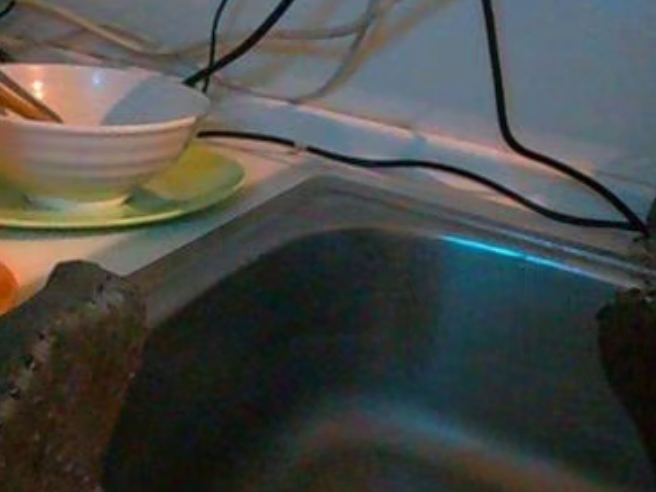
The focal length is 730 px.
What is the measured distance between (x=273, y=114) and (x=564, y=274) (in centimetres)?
28.1

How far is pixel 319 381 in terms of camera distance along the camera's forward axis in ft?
1.67

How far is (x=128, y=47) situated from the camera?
0.66 metres

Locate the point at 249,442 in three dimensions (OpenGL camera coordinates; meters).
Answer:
(-0.050, -0.125, -0.461)

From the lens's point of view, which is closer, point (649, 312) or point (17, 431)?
point (17, 431)

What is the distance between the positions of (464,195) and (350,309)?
13.6cm

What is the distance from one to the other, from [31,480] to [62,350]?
0.01m

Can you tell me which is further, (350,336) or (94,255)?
(350,336)

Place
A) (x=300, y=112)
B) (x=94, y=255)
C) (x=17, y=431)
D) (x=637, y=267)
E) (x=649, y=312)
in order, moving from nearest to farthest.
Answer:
(x=17, y=431) < (x=649, y=312) < (x=94, y=255) < (x=637, y=267) < (x=300, y=112)

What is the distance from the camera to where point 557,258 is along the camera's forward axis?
482mm

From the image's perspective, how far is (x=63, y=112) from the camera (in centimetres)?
48.3

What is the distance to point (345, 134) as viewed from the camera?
599mm

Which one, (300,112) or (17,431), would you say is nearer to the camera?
(17,431)

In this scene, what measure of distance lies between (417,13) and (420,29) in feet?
0.04

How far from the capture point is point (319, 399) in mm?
514

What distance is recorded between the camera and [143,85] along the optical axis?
498mm

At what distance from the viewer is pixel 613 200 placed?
0.52 meters

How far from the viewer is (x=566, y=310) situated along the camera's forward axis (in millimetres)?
480

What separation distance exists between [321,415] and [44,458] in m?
0.46

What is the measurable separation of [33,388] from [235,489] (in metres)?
0.41

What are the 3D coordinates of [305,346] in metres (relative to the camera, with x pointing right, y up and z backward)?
(-0.016, -0.068, -0.490)

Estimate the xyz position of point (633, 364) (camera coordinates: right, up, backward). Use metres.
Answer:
(0.040, -0.015, -0.094)

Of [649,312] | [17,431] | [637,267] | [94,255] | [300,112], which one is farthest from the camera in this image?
[300,112]
